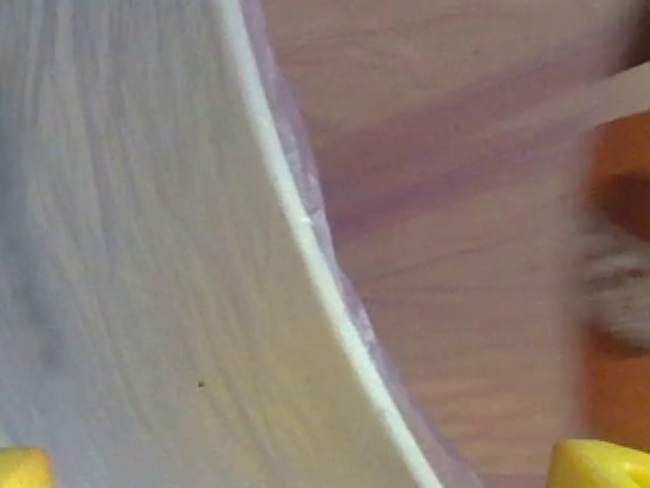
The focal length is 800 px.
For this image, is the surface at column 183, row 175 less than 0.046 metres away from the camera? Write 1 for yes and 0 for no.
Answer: 0
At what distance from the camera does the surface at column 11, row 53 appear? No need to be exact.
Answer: 0.10 metres
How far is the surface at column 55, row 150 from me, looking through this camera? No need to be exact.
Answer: 0.10 metres
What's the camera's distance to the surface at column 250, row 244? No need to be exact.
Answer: 0.08 metres
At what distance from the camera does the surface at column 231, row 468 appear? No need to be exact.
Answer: 0.10 metres
